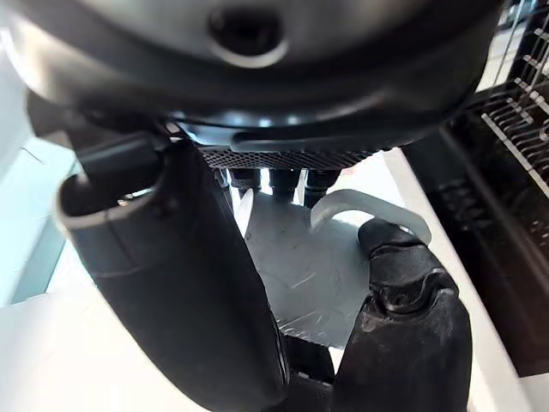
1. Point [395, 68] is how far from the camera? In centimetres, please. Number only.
5.0
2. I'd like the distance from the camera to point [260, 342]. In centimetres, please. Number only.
7.8
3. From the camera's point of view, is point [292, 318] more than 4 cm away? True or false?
true
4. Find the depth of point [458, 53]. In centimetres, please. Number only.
5.2
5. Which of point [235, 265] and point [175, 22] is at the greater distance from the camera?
point [235, 265]
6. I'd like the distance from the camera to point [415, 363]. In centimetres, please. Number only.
8.7
